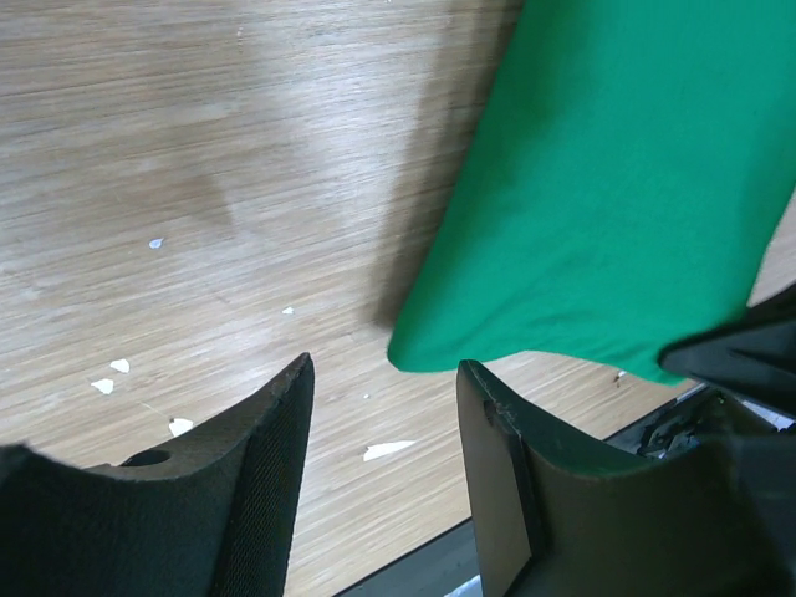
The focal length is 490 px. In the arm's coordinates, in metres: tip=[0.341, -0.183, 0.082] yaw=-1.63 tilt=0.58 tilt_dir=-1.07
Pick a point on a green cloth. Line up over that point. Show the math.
Green cloth: pixel (628, 174)
Where the gripper would land: (307, 265)
Gap right in the picture ≈ 0.138 m
Gap up in the picture ≈ 0.027 m
Picture right, in the arm's axes = (cos(yaw), sin(yaw)) = (cos(-1.63), sin(-1.63)) = (-0.059, -0.998)
Picture up, in the arm's axes = (-sin(yaw), cos(yaw)) = (0.998, -0.059)
Move = gap right × picture right + gap up × picture up = 0.138 × (-0.059, -0.998) + 0.027 × (0.998, -0.059) = (0.019, -0.139) m
Target = tip + move = (0.341, -0.183) + (0.019, -0.139) = (0.360, -0.322) m
Length of the move = √(0.019² + (-0.139)²) = 0.140 m
Already lined up (within 0.02 m)? 0.140 ≥ 0.02, so no
